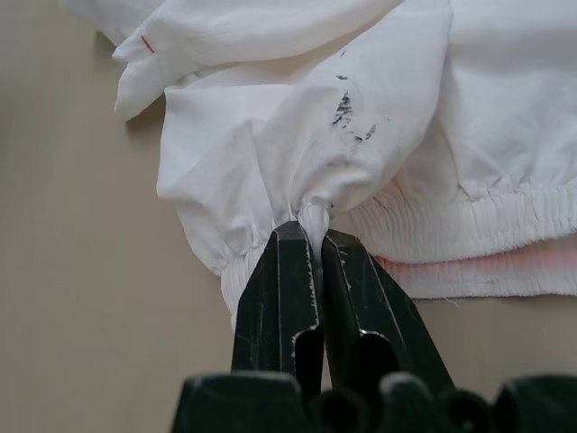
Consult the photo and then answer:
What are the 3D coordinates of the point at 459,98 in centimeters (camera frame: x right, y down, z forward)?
(6.0, -3.9, 11.9)

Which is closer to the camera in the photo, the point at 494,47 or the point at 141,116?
the point at 494,47

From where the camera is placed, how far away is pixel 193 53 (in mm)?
179

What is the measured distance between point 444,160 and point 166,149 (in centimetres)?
12.2

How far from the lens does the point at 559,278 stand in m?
0.127

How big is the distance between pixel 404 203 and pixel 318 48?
0.090m

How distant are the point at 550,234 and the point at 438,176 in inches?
1.56

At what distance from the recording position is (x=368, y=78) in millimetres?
104

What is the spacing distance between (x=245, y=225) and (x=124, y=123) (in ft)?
0.486

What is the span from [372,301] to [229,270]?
0.073 meters

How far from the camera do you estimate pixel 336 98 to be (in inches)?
4.03

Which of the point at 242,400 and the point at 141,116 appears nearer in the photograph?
the point at 242,400

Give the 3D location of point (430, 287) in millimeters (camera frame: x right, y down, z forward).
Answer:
(56, 27, 134)

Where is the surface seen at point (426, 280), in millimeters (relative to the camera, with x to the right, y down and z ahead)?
(54, 24, 133)

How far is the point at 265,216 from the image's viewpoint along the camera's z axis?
0.384ft

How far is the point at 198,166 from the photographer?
140 millimetres

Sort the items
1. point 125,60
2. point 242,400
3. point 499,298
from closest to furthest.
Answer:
point 242,400 < point 499,298 < point 125,60

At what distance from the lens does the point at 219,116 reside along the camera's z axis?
164 millimetres

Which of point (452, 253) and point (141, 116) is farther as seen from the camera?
point (141, 116)

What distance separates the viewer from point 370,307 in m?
0.064

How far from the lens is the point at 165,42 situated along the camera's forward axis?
17.8 centimetres

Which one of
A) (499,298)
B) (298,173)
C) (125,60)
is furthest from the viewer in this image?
(125,60)

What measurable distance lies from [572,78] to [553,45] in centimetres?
1.3
